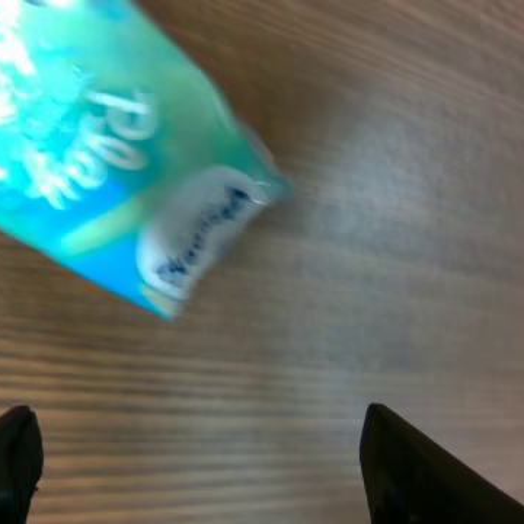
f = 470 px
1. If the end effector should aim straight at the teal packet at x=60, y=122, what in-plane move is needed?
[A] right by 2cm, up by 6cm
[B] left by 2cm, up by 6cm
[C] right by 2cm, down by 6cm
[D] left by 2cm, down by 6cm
[B]
